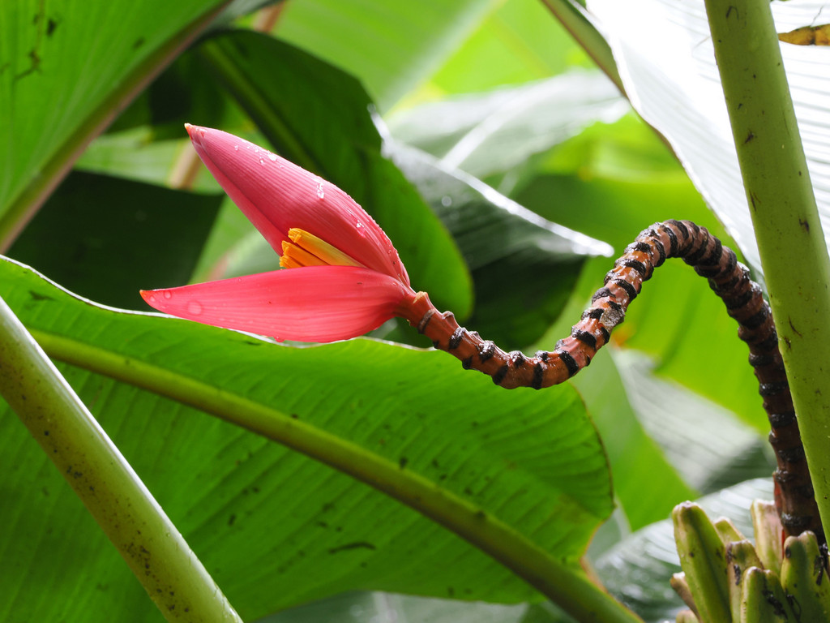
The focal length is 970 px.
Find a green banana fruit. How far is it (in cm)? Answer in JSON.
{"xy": [767, 534], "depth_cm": 70.6}
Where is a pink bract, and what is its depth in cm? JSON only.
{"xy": [303, 285], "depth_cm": 49.8}
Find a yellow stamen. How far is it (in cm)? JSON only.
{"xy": [311, 251], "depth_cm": 51.0}
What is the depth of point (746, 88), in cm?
53.3
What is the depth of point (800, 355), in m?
0.562
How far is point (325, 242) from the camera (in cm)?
51.0
